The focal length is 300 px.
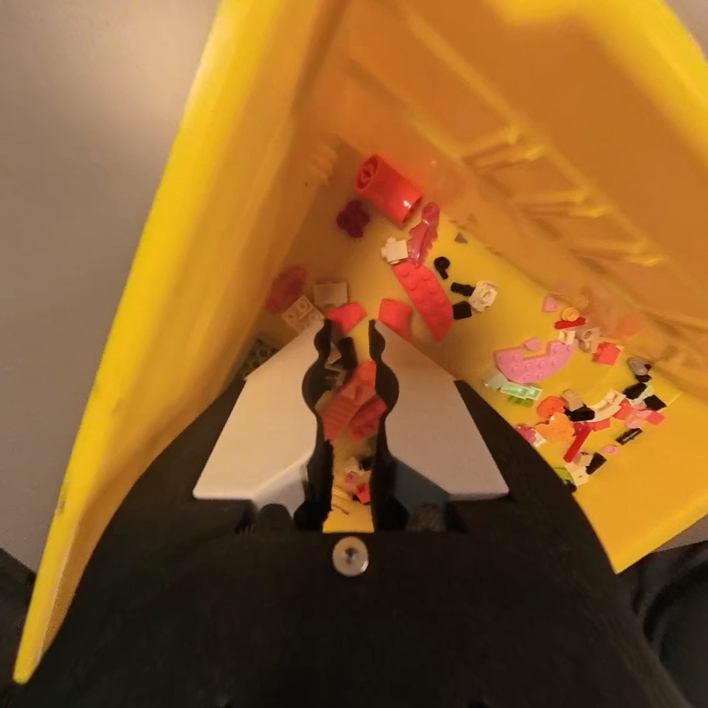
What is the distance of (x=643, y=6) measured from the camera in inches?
1.47

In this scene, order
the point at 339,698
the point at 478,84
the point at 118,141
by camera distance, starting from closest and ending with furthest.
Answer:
the point at 339,698, the point at 478,84, the point at 118,141

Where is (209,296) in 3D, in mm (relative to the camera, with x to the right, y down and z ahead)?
(-34, -14, 70)

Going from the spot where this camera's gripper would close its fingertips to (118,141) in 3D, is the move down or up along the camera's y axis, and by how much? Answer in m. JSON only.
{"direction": "up", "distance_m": 0.071}

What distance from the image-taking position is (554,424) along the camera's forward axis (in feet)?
0.623

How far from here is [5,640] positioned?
1412 millimetres

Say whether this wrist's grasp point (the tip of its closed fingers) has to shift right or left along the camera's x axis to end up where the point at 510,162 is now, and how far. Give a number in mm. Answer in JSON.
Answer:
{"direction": "right", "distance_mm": 39}

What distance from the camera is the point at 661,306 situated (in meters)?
0.102

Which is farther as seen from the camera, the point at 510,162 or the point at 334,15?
the point at 510,162

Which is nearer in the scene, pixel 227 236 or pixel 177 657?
pixel 177 657

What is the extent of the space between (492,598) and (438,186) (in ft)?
0.399

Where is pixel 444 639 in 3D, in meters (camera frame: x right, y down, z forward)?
(0.013, 0.040, 0.042)

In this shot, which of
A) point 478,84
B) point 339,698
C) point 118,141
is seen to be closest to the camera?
point 339,698

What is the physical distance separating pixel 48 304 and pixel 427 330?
0.190 metres

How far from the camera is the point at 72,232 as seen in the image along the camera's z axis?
133 millimetres

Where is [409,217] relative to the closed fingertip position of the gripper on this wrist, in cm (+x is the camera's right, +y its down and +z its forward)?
(2.6, -4.8, -1.5)

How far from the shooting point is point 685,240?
0.067 metres

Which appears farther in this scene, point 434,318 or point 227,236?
point 434,318

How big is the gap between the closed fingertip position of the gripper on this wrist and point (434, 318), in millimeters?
42

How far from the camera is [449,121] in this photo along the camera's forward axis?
74 mm

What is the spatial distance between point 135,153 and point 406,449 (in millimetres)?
156

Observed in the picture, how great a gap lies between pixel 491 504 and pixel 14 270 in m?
0.212

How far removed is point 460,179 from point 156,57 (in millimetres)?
121

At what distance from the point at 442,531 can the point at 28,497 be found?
27.3cm

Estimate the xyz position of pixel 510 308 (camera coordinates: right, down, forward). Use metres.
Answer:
(0.085, -0.025, 0.161)

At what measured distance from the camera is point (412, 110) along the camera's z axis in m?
0.078

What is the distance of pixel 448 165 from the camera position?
94 mm
